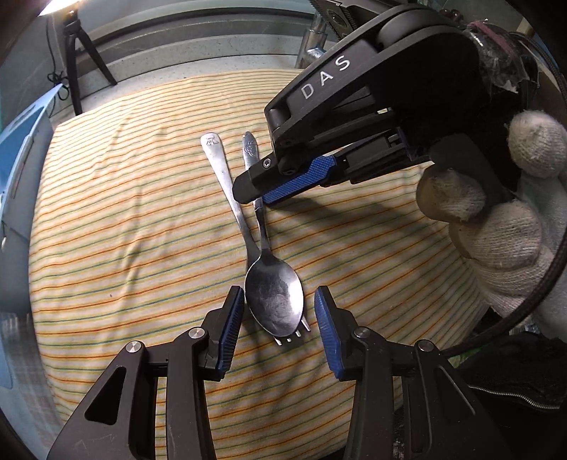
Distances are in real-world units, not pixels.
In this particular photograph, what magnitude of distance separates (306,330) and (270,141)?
0.501 ft

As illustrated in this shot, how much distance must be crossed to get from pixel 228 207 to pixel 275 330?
89 millimetres

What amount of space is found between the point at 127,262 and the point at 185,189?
0.068 metres

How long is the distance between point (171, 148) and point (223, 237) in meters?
0.099

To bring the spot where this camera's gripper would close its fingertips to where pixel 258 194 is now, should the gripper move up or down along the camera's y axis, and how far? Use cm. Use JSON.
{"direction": "up", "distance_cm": 5.9}

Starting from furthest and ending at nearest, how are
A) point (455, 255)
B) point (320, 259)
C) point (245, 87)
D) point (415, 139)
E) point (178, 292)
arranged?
point (245, 87) → point (455, 255) → point (320, 259) → point (178, 292) → point (415, 139)

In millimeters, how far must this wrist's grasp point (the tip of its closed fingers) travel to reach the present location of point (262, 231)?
42

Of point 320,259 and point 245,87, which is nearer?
point 320,259

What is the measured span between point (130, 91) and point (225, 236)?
341 millimetres

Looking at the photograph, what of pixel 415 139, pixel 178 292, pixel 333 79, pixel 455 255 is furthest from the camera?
pixel 455 255

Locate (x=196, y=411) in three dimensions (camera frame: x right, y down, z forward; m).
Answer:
(-0.023, 0.048, 0.041)

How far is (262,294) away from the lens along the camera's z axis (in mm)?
125

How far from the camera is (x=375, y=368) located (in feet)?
0.186

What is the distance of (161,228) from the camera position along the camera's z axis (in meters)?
0.135

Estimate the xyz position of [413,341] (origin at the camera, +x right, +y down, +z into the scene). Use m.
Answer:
(0.102, 0.081, 0.129)

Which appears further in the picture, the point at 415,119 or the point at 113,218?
the point at 113,218

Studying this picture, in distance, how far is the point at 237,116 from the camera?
18.7 cm

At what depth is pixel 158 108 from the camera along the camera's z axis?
17.9cm

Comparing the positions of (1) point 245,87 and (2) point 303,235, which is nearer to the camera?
(2) point 303,235

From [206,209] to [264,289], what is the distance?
6.9cm

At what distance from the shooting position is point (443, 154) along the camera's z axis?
6.6cm

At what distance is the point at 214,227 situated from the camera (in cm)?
14.2

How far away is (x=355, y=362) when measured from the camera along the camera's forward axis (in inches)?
2.58

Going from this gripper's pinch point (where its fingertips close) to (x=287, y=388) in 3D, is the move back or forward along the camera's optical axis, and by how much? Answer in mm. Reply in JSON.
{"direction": "back", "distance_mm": 24}

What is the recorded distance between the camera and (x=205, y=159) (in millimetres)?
164

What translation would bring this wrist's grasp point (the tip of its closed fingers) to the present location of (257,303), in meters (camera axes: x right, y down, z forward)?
(-0.013, 0.005, -0.008)

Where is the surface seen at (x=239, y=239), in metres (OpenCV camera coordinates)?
(-0.027, 0.002, 0.142)
